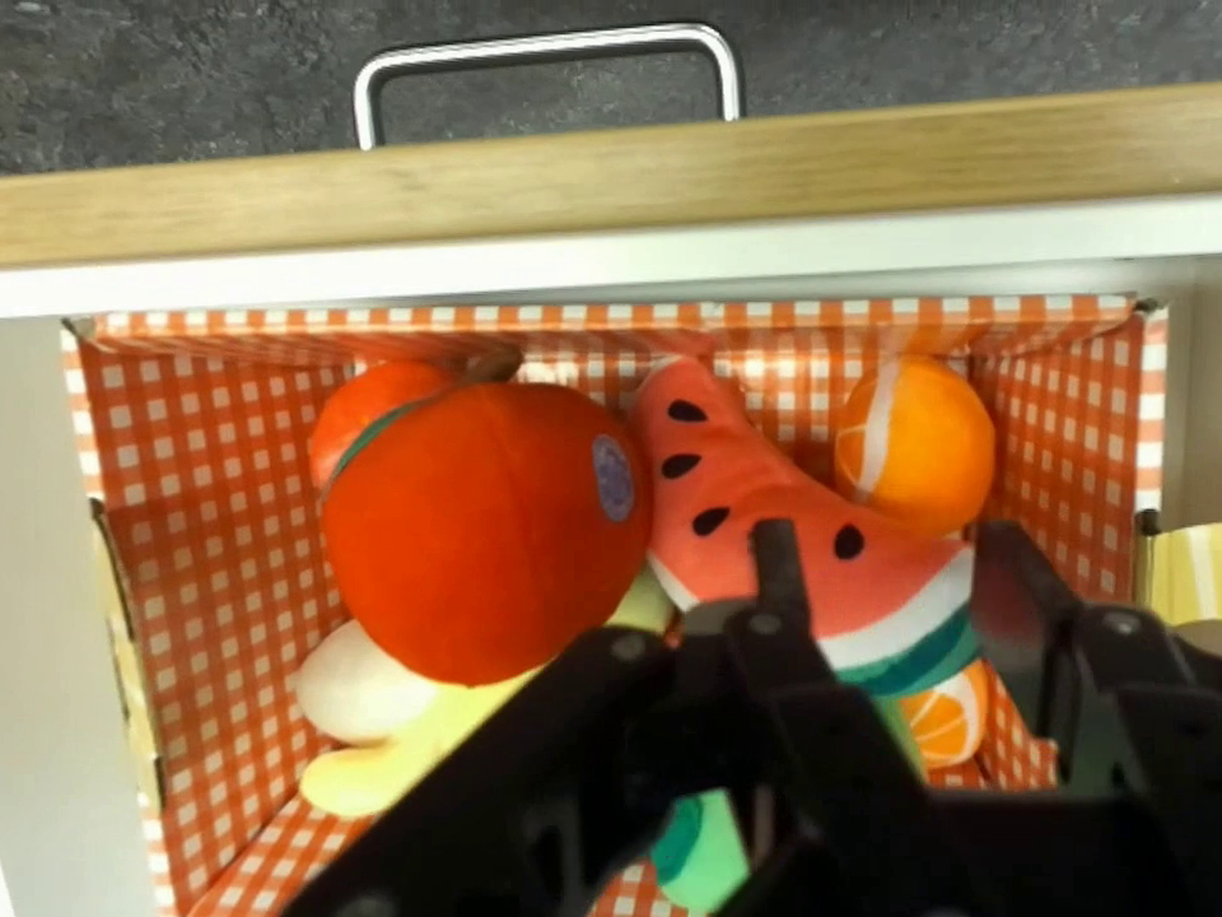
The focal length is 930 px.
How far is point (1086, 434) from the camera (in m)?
0.230
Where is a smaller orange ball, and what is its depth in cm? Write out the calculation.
Location: (929, 441)
Edge pixels: (848, 397), (991, 486)
Span in the image = sqrt((991 - 848)^2 + (486 - 397)^2) = 168 px
Actual span: about 4.7 cm
Depth = focal length * actual span / span in the image = 930 * 4.7 / 168 = 26.0 cm
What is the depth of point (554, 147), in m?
0.179
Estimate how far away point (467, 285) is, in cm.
22.0
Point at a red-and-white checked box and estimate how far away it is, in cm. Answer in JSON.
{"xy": [210, 561], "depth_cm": 27.4}
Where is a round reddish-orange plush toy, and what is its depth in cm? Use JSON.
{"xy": [488, 529], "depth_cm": 20.9}
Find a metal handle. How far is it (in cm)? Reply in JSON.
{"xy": [547, 47], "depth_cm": 24.5}
